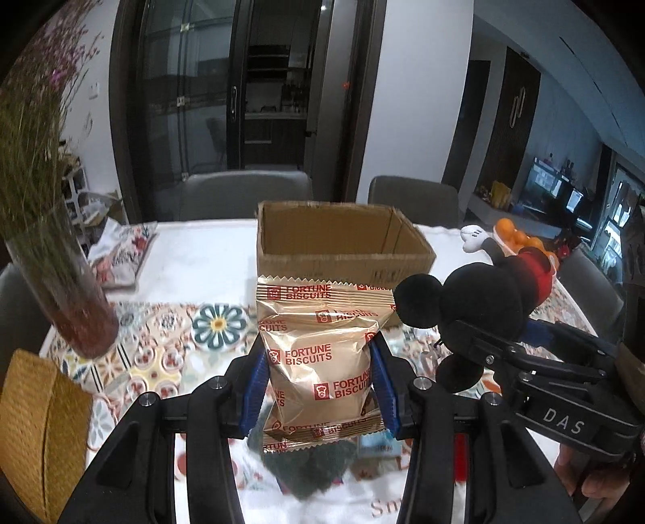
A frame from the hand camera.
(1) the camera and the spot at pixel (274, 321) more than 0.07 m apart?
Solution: Yes
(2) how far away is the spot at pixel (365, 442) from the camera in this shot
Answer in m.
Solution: 0.232 m
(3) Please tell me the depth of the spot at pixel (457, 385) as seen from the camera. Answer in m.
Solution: 0.132 m
